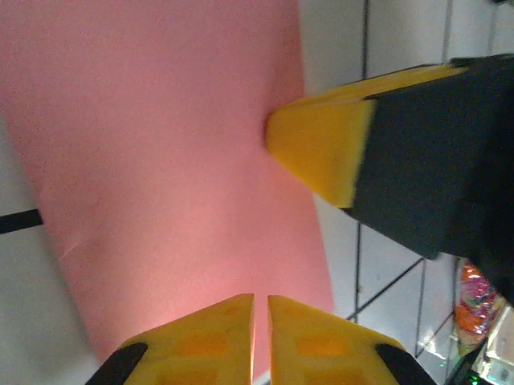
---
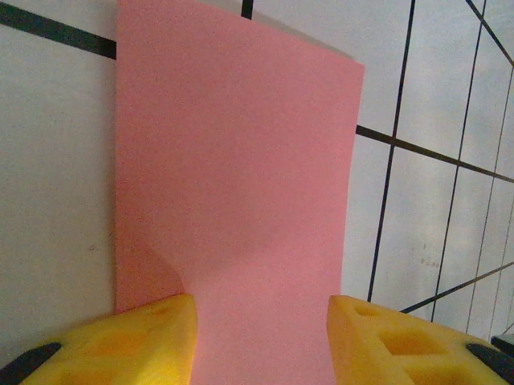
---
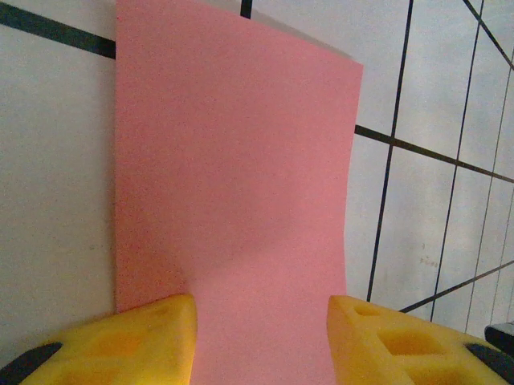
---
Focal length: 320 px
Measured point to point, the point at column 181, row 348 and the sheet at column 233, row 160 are 5.4 centimetres apart.
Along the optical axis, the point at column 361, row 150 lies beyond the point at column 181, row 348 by 6.5 centimetres.
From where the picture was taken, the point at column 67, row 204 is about 7.1 centimetres away.
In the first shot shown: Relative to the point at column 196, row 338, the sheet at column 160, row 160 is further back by 2.2 centimetres.
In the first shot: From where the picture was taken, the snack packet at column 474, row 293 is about 30.4 centimetres away.
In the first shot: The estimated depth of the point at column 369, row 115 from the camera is 9.1 centimetres.
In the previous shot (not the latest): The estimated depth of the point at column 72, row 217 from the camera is 7.1 centimetres.
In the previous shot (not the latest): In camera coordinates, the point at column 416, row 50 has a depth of 16.4 centimetres.
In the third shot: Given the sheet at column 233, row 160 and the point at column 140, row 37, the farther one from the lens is the sheet at column 233, row 160.
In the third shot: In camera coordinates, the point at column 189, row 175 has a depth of 8.9 centimetres.
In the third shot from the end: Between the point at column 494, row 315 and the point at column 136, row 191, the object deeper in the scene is the point at column 494, row 315.
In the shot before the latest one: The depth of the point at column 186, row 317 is 8.3 centimetres.
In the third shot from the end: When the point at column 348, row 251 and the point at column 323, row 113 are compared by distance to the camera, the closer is the point at column 323, row 113.
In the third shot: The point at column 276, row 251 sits 11.6 centimetres from the camera.
